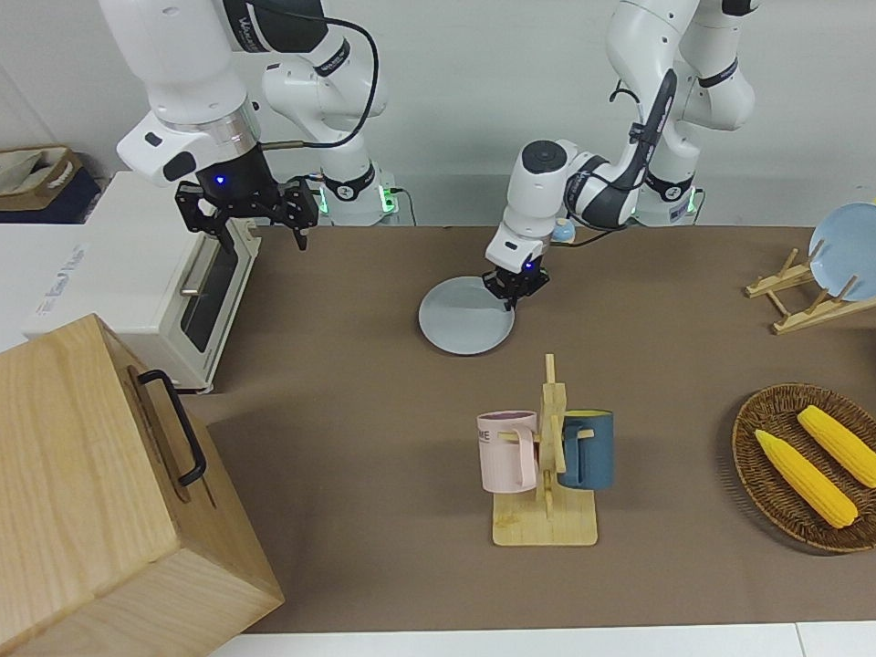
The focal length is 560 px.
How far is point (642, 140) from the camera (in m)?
0.855
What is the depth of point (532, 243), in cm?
91.6
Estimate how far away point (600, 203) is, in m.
0.876
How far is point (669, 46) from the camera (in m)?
0.827
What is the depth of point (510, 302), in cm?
108.7
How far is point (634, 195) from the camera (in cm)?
89.5
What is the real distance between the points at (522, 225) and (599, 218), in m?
0.124
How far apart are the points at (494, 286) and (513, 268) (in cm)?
13.6
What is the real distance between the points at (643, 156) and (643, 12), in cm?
19.9
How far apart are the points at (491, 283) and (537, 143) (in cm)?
28.0
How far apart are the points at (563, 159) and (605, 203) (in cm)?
9.7
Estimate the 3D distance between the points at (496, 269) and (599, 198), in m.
0.239
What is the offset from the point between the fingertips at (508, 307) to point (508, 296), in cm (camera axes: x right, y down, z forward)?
0.1, -1.9, -4.8
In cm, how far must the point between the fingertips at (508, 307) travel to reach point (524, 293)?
5.6
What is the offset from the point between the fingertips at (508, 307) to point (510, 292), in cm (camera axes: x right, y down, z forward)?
0.4, -2.5, -6.3
